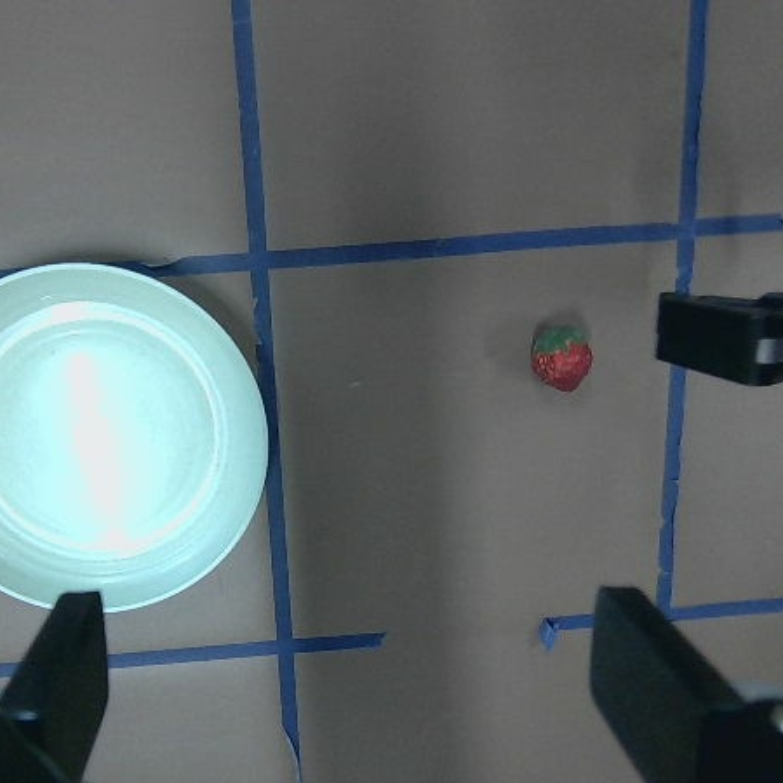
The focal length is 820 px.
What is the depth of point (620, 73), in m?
0.430
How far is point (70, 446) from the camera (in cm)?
46.1
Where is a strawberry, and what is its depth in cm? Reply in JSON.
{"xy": [559, 352], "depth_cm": 43.9}
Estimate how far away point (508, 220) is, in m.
0.446
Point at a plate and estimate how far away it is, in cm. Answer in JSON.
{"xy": [84, 427], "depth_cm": 45.8}
